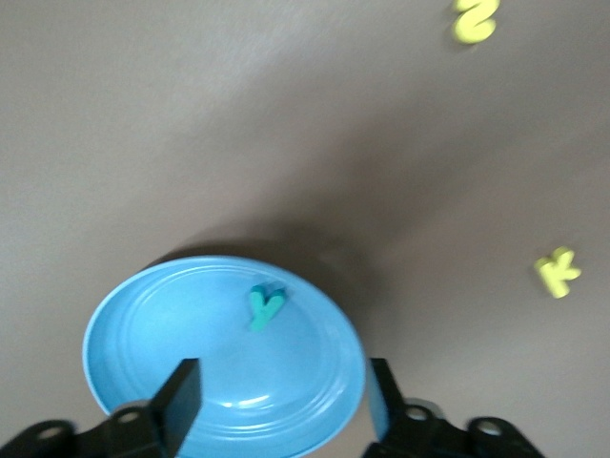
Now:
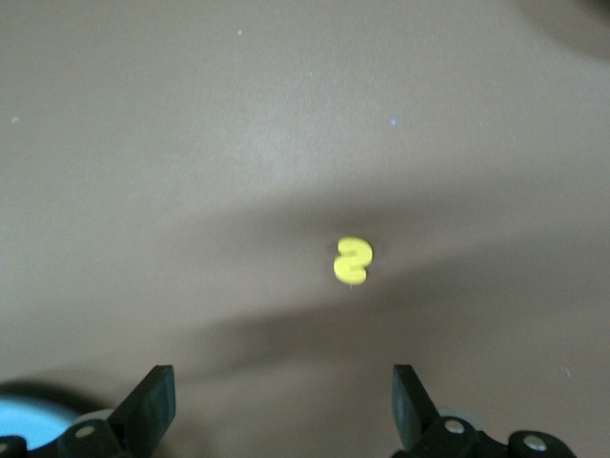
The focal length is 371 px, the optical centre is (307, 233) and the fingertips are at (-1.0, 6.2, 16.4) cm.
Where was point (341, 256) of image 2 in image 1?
[463, 13]
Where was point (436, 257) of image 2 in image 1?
out of view
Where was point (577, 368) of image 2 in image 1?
out of view
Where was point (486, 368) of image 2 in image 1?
out of view
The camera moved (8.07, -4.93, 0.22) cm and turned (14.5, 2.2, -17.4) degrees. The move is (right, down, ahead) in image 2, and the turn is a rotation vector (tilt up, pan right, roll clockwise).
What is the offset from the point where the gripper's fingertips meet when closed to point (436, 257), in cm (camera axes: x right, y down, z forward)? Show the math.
In image 1: out of view, so can't triangulate
Depth by eye: about 21.4 cm
Right of the camera = (x - centre x) * depth / focal length = (436 - 307) * 21.4 / 371 = 7.4 cm
Down from the camera = (y - centre y) * depth / focal length = (257 - 233) * 21.4 / 371 = 1.4 cm
Offset = (right, down, depth) - fingertips = (7.4, 1.4, 21.4) - (-1.0, 6.2, 16.4) = (8.4, -4.8, 5.0) cm
Between the fingers? no
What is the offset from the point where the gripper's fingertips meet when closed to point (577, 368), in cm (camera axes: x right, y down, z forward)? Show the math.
In image 1: out of view, so can't triangulate
Depth by eye: about 22.0 cm
Right of the camera: about 16.2 cm
Down from the camera: about 8.1 cm
Offset = (right, down, depth) - fingertips = (16.2, 8.1, 22.0) - (-1.0, 6.2, 16.4) = (17.2, 1.9, 5.6) cm
Between the fingers? no
